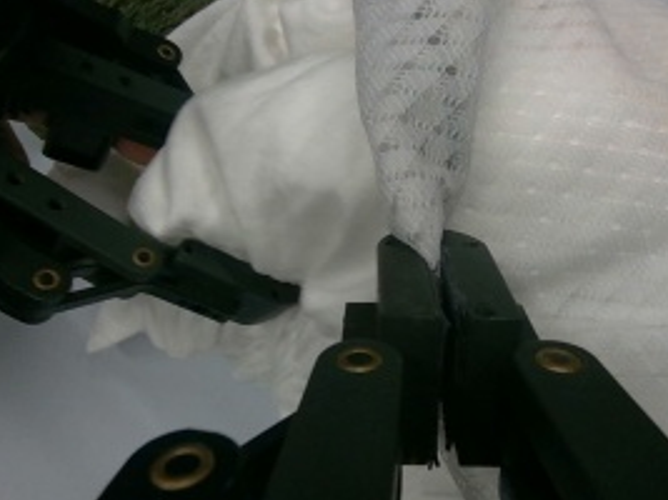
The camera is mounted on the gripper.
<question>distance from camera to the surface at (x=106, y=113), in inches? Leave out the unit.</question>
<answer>6.9</answer>
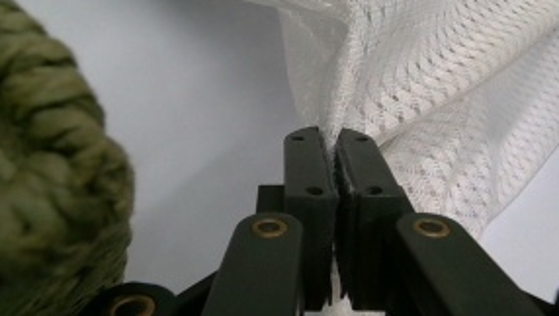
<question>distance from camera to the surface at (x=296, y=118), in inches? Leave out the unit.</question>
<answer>7.5</answer>
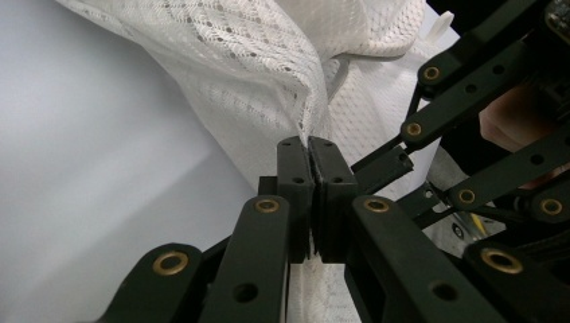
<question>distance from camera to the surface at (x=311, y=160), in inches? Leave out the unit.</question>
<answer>3.7</answer>
